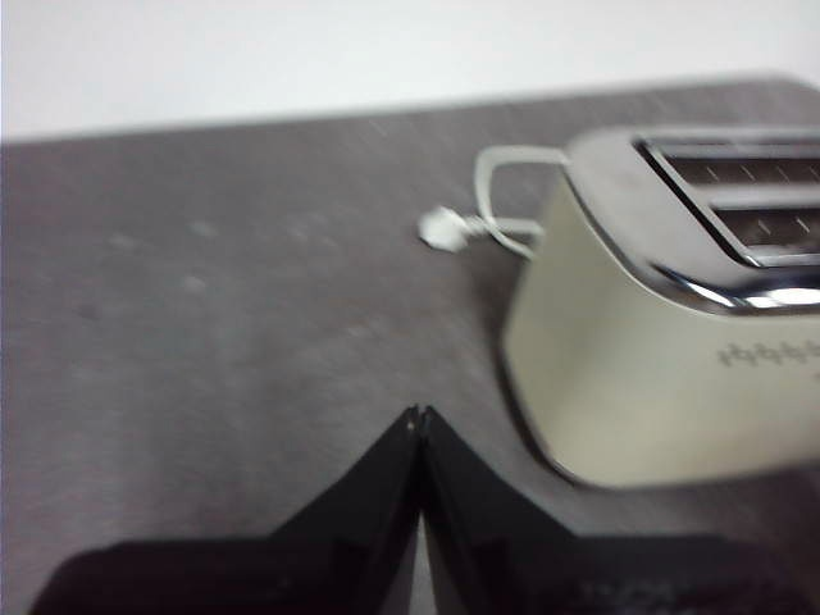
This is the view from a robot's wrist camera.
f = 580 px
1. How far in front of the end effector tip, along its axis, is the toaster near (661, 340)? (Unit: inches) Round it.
Roughly 6 inches ahead of the tips.
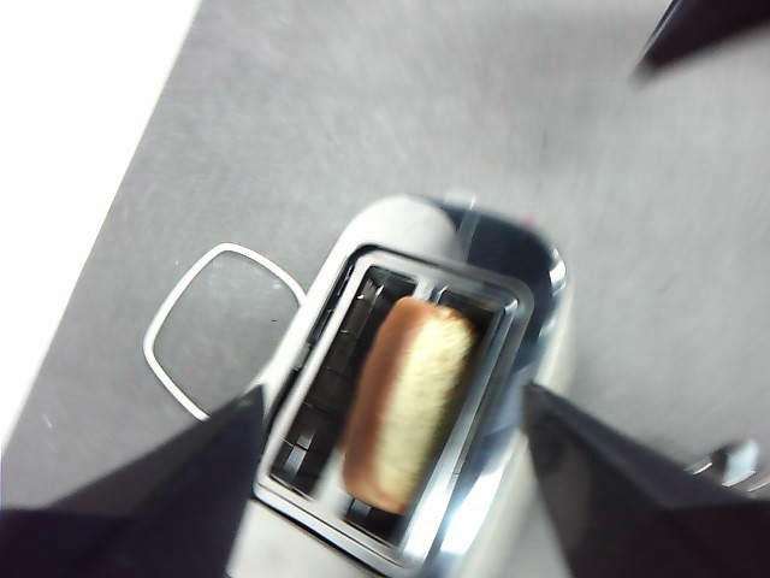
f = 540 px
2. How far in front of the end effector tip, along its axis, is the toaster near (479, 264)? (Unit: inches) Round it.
Roughly 8 inches ahead of the tips.
